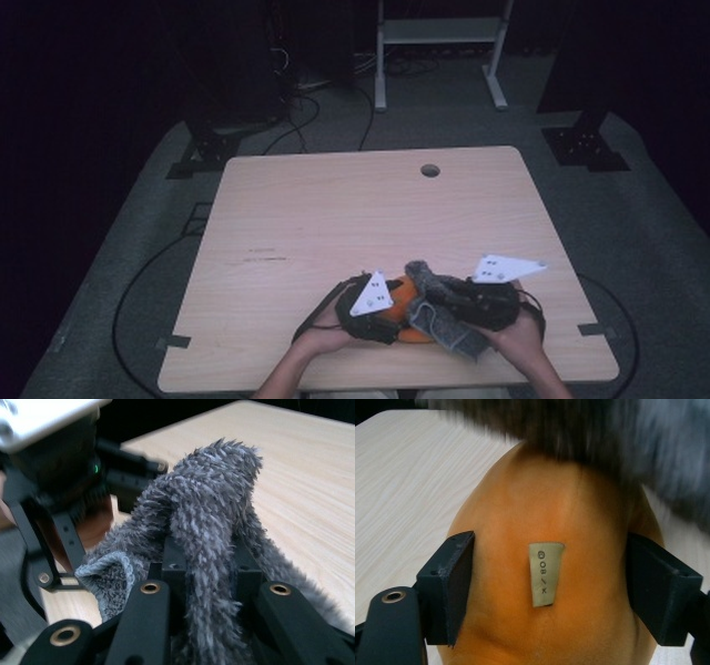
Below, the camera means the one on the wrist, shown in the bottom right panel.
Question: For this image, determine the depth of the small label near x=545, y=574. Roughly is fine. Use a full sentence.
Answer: Seen from the camera, the small label near x=545, y=574 lies at a depth of 7 centimeters.

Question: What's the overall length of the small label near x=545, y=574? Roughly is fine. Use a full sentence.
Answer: The longest visible dimension of the small label near x=545, y=574 is 2 centimeters.

